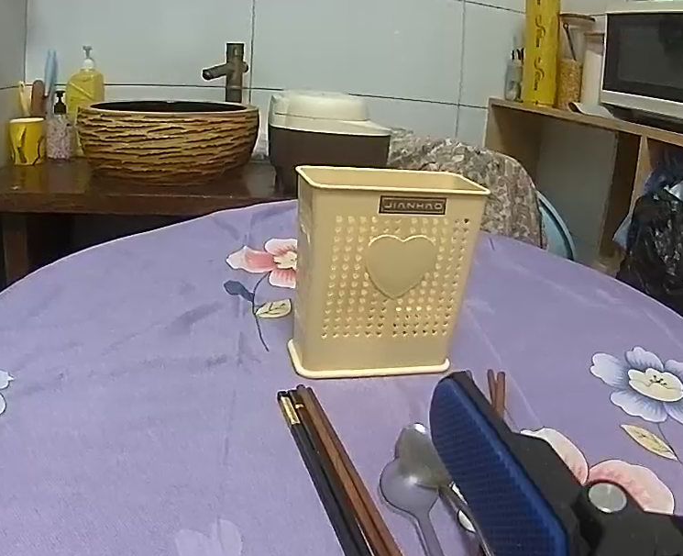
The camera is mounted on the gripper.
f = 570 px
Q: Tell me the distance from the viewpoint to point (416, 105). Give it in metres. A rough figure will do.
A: It's 1.52 metres away.
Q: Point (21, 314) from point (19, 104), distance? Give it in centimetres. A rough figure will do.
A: They're about 99 centimetres apart.
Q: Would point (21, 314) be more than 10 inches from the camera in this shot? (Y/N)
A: Y.
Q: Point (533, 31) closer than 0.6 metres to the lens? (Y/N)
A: N.
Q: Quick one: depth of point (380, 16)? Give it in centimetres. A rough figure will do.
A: About 140 centimetres from the camera.
